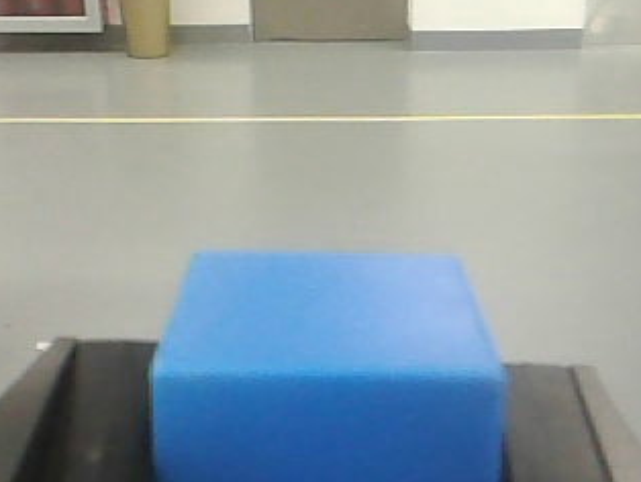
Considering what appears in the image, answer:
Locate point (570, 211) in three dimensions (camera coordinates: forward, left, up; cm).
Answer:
(300.8, -73.9, 8.9)

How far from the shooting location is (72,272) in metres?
2.630

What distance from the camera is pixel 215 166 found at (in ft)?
11.259

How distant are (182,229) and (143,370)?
2.814m

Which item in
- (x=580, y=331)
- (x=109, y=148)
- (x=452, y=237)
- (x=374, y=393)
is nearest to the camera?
(x=374, y=393)

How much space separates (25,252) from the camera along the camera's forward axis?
2750 mm

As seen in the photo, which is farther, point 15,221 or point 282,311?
point 15,221

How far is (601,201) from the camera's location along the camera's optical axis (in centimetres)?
307.9

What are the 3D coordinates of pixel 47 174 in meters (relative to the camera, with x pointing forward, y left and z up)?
(3.350, 0.910, 0.222)

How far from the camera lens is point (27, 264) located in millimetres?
2675

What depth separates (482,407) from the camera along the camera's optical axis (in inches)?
3.55

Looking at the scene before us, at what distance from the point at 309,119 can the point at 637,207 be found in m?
1.403

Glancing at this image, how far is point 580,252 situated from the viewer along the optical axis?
272.7 cm

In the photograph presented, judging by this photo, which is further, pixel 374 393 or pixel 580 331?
pixel 580 331

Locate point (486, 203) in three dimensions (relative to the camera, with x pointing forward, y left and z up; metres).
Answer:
(3.089, -0.507, 0.116)

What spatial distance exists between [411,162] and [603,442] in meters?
3.388

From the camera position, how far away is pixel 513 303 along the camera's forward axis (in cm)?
244.7

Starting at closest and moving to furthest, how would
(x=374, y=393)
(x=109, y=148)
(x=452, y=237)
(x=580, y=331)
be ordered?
(x=374, y=393), (x=580, y=331), (x=452, y=237), (x=109, y=148)

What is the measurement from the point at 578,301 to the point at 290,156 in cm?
136.2

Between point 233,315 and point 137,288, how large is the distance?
2478mm

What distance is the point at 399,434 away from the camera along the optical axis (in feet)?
0.297

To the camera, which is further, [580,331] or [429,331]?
[580,331]
